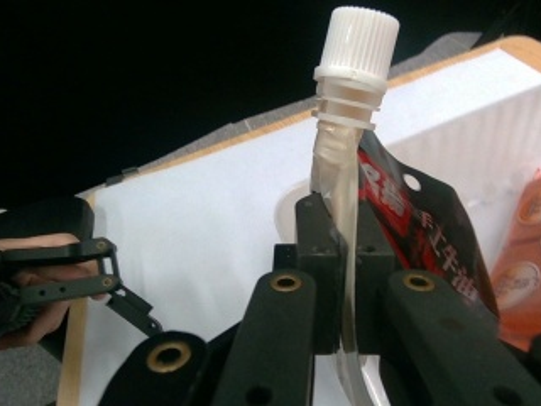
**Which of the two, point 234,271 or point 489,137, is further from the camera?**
Point 234,271.

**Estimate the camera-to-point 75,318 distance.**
32.6 centimeters.

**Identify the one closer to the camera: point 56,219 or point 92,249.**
Point 92,249.

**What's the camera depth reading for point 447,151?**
24.5 centimeters.

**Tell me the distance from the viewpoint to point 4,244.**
23.6 centimeters.

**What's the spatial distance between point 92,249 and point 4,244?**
6.0 centimeters.

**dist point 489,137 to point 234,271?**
22.1 centimeters.

